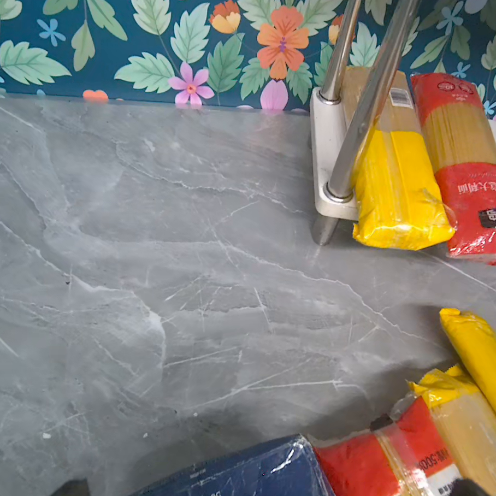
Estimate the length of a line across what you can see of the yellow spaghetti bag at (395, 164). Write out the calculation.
Real span ≈ 7.7 cm
Edge pixels: (351, 178), (427, 155)
Span in the image = √((427 - 351)² + (178 - 155)²) = 79 px
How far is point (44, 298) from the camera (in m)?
0.325
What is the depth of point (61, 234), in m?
0.364
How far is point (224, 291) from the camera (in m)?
0.360
